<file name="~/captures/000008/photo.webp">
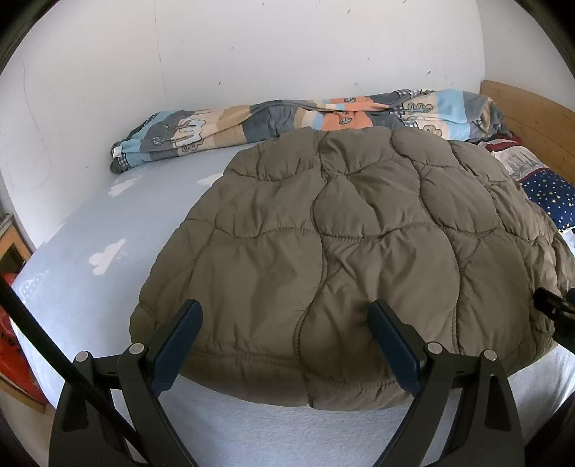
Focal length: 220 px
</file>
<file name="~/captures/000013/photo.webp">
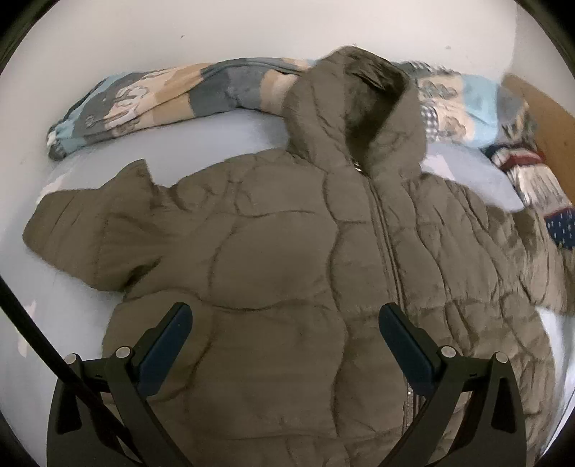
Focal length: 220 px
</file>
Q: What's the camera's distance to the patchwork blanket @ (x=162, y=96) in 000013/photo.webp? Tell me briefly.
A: 39.3cm, roughly.
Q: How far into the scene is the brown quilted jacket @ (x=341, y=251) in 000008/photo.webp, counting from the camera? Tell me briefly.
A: Depth: 14.2cm.
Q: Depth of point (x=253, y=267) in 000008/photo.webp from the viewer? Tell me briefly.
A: Maybe 14.6cm.
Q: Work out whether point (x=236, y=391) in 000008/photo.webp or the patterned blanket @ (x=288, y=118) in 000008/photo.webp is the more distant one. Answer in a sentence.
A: It would be the patterned blanket @ (x=288, y=118) in 000008/photo.webp.
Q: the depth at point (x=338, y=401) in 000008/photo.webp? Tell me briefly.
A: Looks like 9.8cm.
